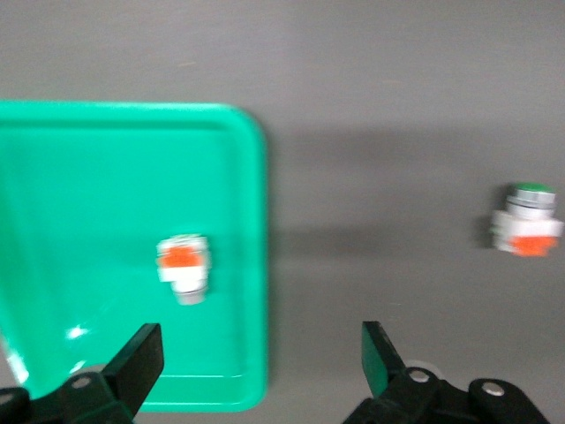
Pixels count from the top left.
For this image, is the surface at (346, 29) less than 50cm away from the camera?
A. Yes
B. No

A

Compute the depth of the surface at (497, 79) in camera coordinates.
A. 52.9cm
B. 28.1cm
C. 14.9cm

B

Find the depth of the surface at (183, 158).
A. 58.4cm
B. 112.0cm
C. 215.0cm
D. 30.4cm

D

what is distance of the surface at (373, 187) to the camera
A. 31.5cm
B. 48.1cm

A

Find the depth of the surface at (419, 283).
A. 23.6cm
B. 15.7cm
C. 35.4cm

C

Find the depth of the surface at (212, 255).
A. 34.0cm
B. 53.1cm

A

Range to the surface at (76, 295)?
A. 93.1cm
B. 57.7cm
C. 150.1cm
D. 35.8cm

D

